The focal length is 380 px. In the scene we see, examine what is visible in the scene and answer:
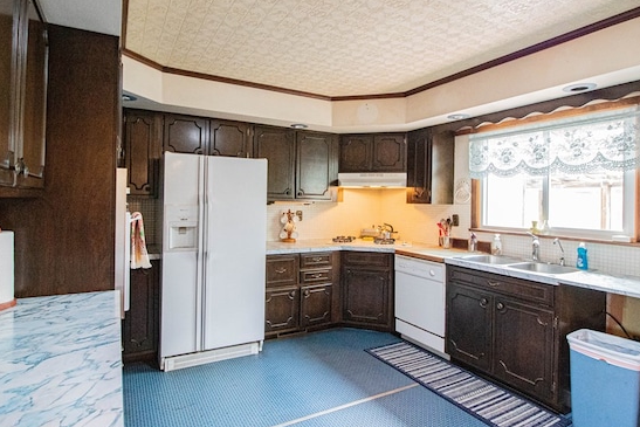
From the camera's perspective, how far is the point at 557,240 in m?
3.07

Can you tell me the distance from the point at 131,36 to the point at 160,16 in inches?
16.8

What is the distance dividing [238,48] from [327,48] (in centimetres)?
66

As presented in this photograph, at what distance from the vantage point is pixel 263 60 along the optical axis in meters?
3.01

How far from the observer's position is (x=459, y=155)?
400 centimetres

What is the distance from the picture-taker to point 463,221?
393 centimetres

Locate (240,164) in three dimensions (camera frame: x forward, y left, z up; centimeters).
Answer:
(334, 71, 44)

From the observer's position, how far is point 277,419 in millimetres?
2418

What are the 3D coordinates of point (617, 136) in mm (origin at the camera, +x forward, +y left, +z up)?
(2710, -2104, 549)

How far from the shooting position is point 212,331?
3237mm

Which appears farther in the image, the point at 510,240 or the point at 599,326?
the point at 510,240

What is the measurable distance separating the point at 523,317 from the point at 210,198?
2584mm

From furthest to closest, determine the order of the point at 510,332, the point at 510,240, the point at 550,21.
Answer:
the point at 510,240 > the point at 510,332 > the point at 550,21

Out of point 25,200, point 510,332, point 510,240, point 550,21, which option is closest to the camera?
point 25,200

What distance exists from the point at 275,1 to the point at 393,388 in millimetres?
2739

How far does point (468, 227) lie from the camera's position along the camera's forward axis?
12.7 feet

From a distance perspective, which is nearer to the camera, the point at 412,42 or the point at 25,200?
the point at 25,200

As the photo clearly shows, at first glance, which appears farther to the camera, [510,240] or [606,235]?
[510,240]

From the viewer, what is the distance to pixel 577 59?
2.44 m

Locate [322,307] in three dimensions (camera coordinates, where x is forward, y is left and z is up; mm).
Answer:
(3961, -20, -981)

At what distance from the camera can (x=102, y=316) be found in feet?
4.96

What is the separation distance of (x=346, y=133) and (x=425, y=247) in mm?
1536

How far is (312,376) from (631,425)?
1.98 m
